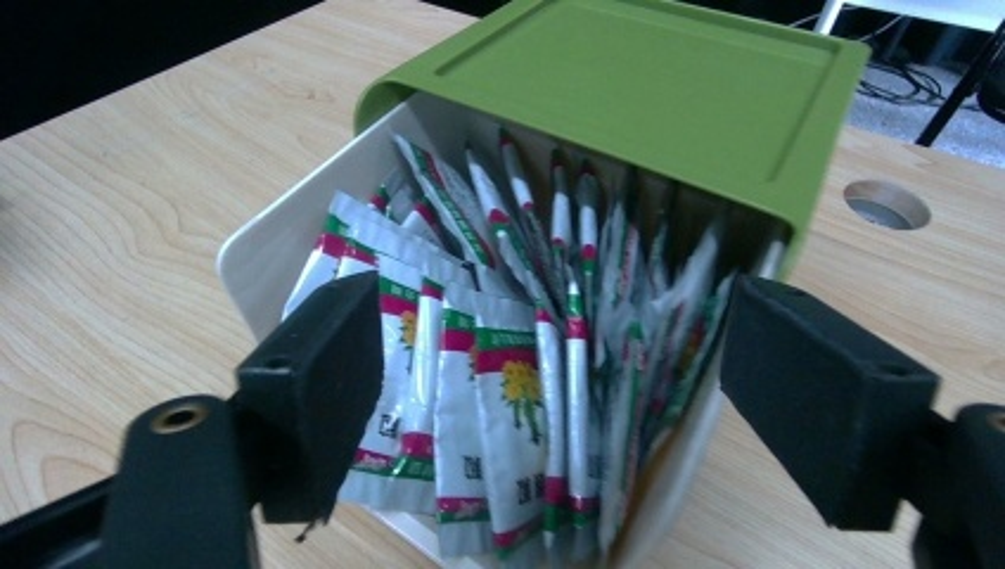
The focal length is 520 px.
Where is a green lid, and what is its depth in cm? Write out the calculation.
Pixel: (695, 91)
Endpoints: (442, 45), (833, 142)
Apparent span = sqrt((833 - 442)^2 + (142 - 45)^2) = 403 px
True span ≈ 13.8 cm
Distance = focal length * true span / apparent span = 520 * 13.8 / 403 = 17.8 cm
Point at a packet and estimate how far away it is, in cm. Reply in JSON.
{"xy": [508, 380], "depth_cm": 15.4}
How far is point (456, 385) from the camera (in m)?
0.16
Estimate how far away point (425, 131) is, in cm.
20.0
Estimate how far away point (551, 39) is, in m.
0.21
